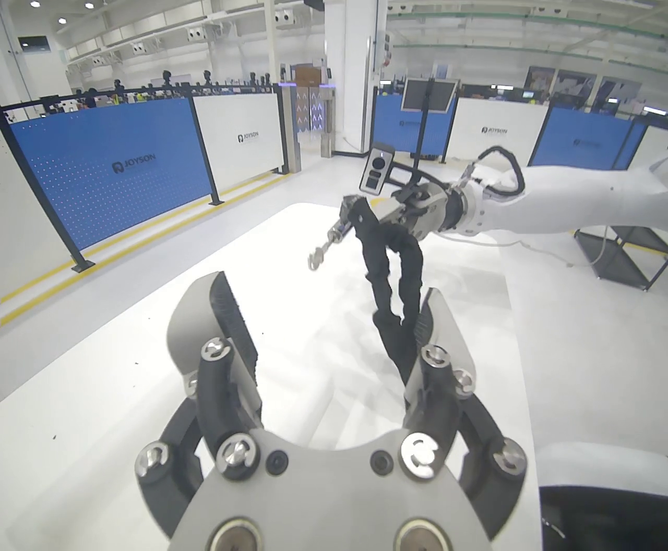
[request] Looking at this photo, what's the depth of the lock at pixel (409, 260)? In centimetres, please.
[reply] 25.9 centimeters, roughly.
[request] Tell me how far into the scene the spot at pixel (158, 324) sits, measured from the camera. In centimetres, please.
[reply] Estimated at 36.9 centimeters.
[request] Estimate how far from the lens the spot at pixel (135, 321) is. In centimetres, please.
[reply] Looks like 37.5 centimeters.
[request] Find the distance between the spot at pixel (276, 370) and the camera. In centimetres, please.
[reply] It's about 29.3 centimeters away.
[request] How far from the camera would you say the spot at pixel (563, 467) is? In centimetres, please.
[reply] Approximately 57.5 centimeters.
[request] Please give distance of the lock at pixel (409, 260) from the spot at pixel (158, 324). In centimetres, please.
[reply] Around 36.7 centimeters, point to point.
[request] what is distance of the spot at pixel (494, 377) to the camera
In centimetres, please.
[reply] The spot at pixel (494, 377) sits about 29.9 centimeters away.
